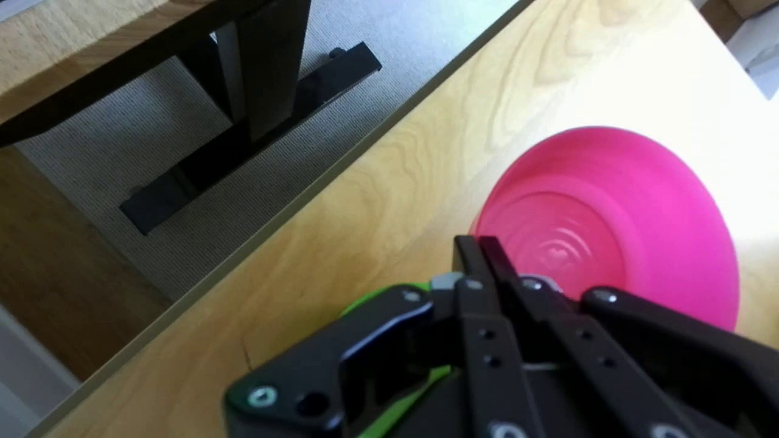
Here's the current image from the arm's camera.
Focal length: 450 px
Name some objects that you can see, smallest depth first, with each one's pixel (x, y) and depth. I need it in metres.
1. wooden desk with black legs: [390, 212]; 0.306 m
2. wooden desk with black legs: [78, 295]; 0.929 m

